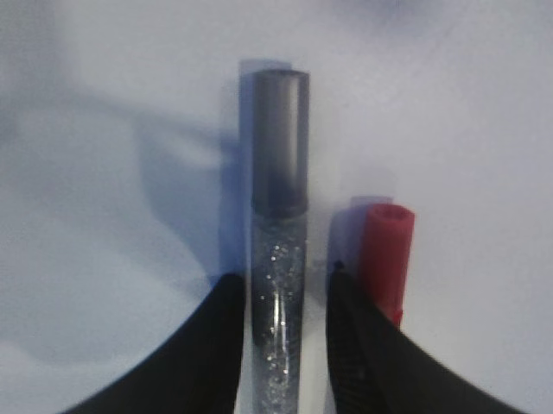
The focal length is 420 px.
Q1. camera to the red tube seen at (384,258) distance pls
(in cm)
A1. I'd say 11.0 cm.

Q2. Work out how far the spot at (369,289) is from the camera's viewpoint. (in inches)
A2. Estimated at 4.5 in.

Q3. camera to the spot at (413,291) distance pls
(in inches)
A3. It's roughly 5.0 in from the lens.

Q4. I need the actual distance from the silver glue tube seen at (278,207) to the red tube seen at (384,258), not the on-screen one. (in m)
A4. Roughly 0.033 m.

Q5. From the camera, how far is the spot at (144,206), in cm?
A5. Maybe 10.3 cm.

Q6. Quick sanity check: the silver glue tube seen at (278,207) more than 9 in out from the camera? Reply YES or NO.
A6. NO

